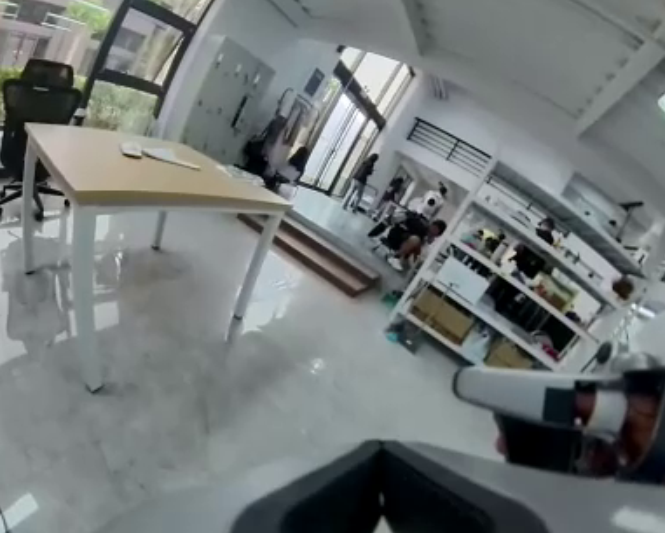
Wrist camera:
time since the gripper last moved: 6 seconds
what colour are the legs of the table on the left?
the table's legs are white.
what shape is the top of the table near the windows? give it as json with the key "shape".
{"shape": "rectangular"}
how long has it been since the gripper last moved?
it's been 6 seconds since the gripper last moved.
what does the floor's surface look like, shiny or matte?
shiny, with reflections
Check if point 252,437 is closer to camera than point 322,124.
Yes
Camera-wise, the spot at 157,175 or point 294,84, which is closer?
The spot at 157,175
